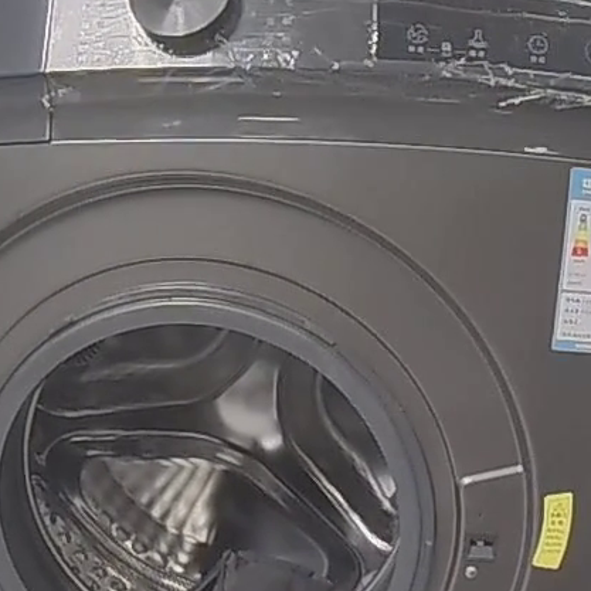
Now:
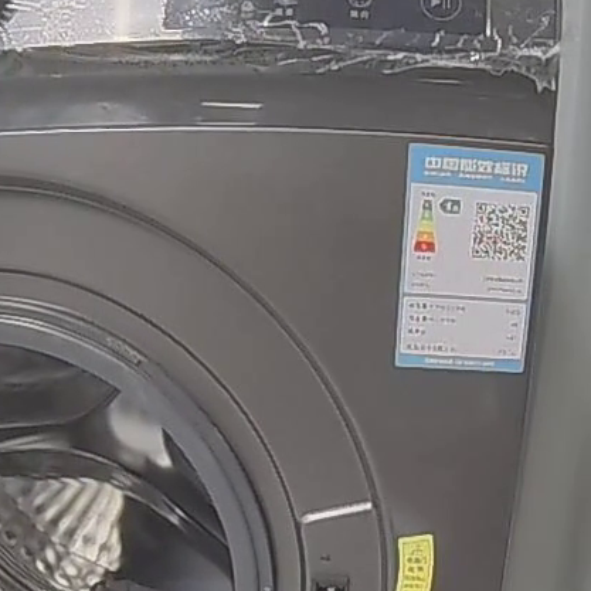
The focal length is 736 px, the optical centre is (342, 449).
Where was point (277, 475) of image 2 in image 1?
[442, 441]
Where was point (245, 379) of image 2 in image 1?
[422, 359]
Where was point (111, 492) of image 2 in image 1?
[216, 472]
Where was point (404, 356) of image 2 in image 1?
[559, 342]
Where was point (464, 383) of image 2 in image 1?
out of view
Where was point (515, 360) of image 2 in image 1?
out of view
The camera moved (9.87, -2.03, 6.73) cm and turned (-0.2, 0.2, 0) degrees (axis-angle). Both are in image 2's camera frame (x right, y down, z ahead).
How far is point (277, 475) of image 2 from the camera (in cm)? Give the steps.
In image 1: (442, 441)
Lens distortion: small
With the camera's turn undone = (442, 441) rotated by (0.2, -0.2, 0) degrees = (439, 438)
Disparity in x = 439 - 277 = 162 px
Pixels from centre = 439 - 342 = 97 px
Depth = (focal length * move right - pixels from centre * move ahead) / disparity = (736 * 9.87 - 97 * 6.73) / 162 = (7264.32 - 652.81) / 162 = 6611.51 / 162 = 40.8 cm
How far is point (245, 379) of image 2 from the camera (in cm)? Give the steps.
In image 1: (422, 359)
Lens distortion: small
With the camera's turn undone = (422, 359) rotated by (0.2, -0.2, 0) degrees = (419, 356)
Disparity in x = 419 - 245 = 174 px
Pixels from centre = 419 - 342 = 77 px
Depth = (focal length * move right - pixels from centre * move ahead) / disparity = (736 * 9.87 - 77 * 6.73) / 174 = (7264.32 - 518.21) / 174 = 6746.11 / 174 = 38.8 cm
